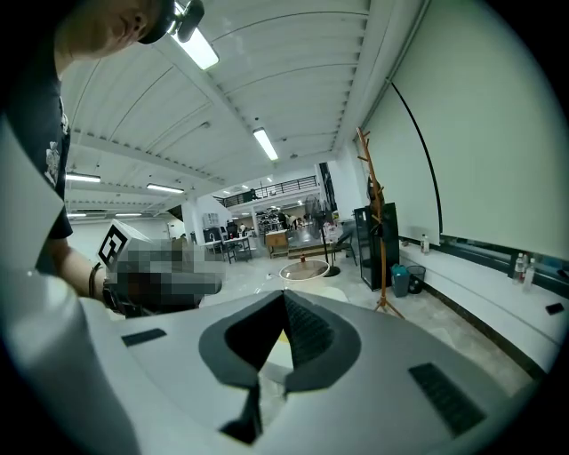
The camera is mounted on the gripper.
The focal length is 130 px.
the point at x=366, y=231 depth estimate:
143 cm.
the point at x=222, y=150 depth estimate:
262 cm.
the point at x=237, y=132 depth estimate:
216 cm.
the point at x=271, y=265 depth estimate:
334 cm.
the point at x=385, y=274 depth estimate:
94 cm.
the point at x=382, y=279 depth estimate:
96 cm.
